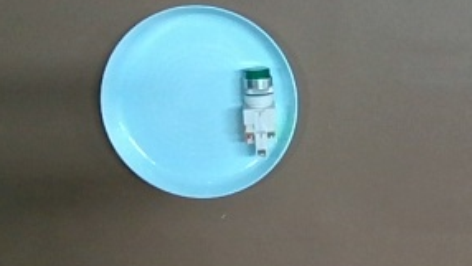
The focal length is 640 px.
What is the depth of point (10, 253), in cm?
65.0
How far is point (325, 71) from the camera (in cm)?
60.9
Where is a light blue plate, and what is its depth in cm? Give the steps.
Pixel: (172, 88)
Endpoints: (101, 101), (296, 101)
Apparent span = 296 - 101 = 195 px
Physical span ~ 18.4 cm
Depth = focal length * physical span / apparent span = 640 * 18.4 / 195 = 60.4 cm
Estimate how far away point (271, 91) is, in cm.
58.6
